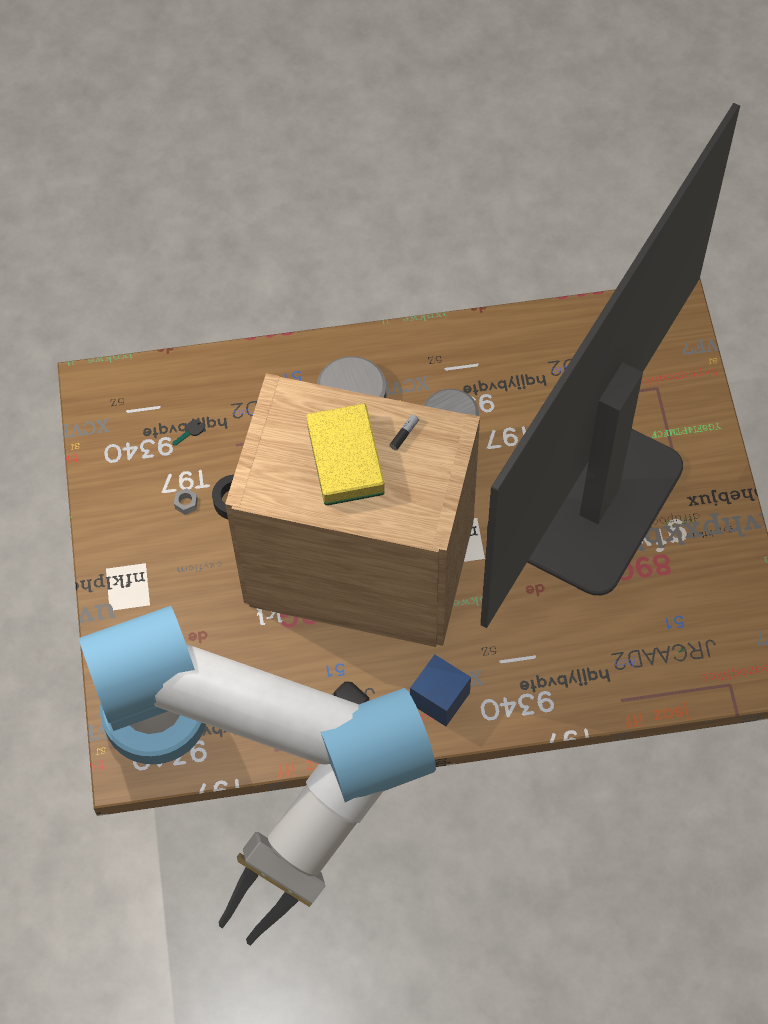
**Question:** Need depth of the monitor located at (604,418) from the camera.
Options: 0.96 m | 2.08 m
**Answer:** 2.08 m

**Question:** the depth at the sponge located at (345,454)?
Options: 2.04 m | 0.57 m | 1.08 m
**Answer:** 2.04 m

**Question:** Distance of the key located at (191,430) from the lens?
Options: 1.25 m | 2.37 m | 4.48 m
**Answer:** 2.37 m

